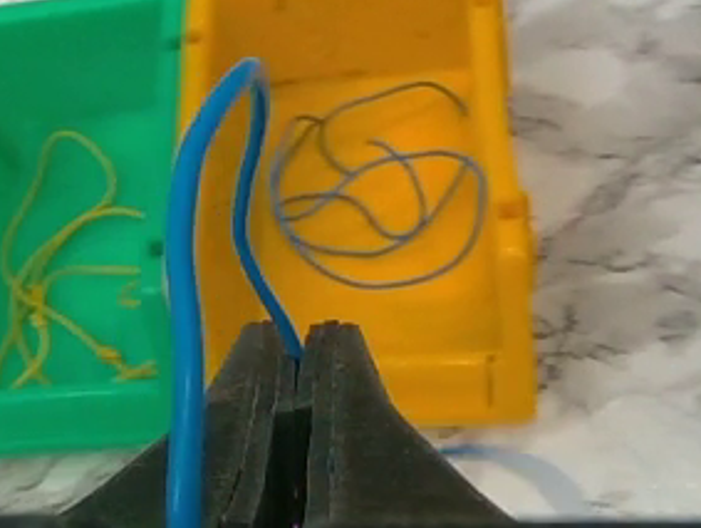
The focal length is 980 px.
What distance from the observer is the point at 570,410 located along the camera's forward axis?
366 millimetres

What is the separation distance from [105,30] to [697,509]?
0.300 m

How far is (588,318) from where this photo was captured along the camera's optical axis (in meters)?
0.379

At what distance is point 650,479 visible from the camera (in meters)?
0.350

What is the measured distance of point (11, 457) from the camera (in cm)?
40.6

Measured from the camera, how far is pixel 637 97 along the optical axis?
414 mm

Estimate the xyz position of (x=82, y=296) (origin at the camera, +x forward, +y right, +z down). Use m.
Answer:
(0.424, -0.117, 0.014)

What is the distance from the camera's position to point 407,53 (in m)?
0.424

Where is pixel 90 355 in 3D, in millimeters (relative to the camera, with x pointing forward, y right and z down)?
(412, -110, 38)

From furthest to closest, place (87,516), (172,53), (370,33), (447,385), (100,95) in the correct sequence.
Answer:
1. (100,95)
2. (370,33)
3. (172,53)
4. (447,385)
5. (87,516)

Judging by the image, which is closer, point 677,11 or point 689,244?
point 689,244

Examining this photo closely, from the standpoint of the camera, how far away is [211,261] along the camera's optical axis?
0.376m

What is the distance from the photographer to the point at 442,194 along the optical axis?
0.411 metres

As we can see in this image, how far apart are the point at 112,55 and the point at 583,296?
227 mm

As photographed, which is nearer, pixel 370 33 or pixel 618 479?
pixel 618 479

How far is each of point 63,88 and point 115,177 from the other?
0.047 metres

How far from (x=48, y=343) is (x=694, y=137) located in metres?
0.286

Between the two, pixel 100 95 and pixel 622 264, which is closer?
pixel 622 264

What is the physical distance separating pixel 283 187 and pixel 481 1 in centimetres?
12.3

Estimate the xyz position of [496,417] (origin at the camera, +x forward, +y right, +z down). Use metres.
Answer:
(0.342, 0.051, 0.053)

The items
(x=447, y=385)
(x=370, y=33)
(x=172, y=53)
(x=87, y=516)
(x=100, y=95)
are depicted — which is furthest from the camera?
(x=100, y=95)

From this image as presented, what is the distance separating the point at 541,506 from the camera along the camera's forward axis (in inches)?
13.94

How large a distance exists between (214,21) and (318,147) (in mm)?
77
